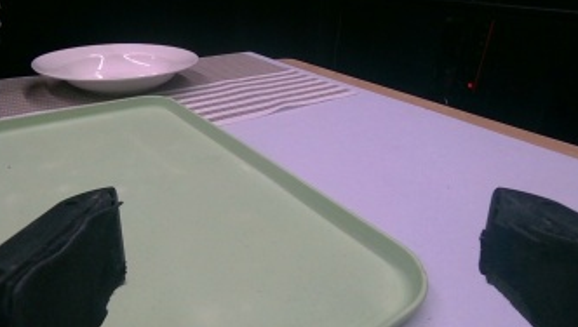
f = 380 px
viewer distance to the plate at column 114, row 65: 22.2 inches
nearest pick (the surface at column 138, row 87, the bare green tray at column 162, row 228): the bare green tray at column 162, row 228
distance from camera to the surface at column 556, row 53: 40.4 inches
